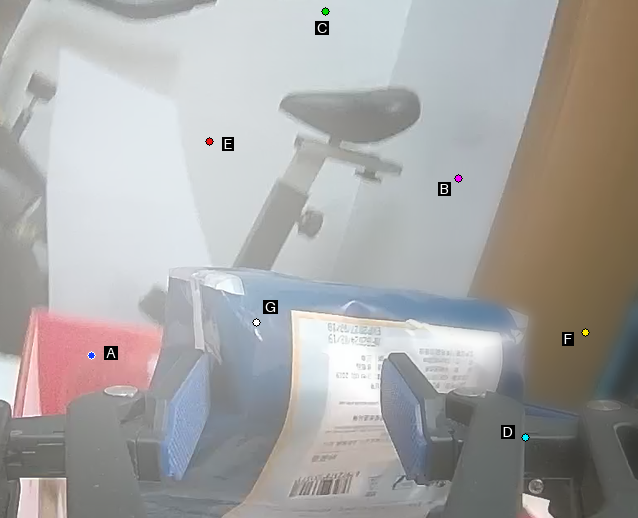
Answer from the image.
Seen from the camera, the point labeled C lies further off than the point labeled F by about 283 mm.
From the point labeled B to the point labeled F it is 352 mm.
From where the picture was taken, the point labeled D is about 97 mm away.
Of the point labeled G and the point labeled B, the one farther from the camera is the point labeled B.
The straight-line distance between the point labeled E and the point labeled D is 1250 mm.
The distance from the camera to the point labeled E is 1285 mm.
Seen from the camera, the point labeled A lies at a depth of 442 mm.
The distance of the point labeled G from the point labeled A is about 340 mm.
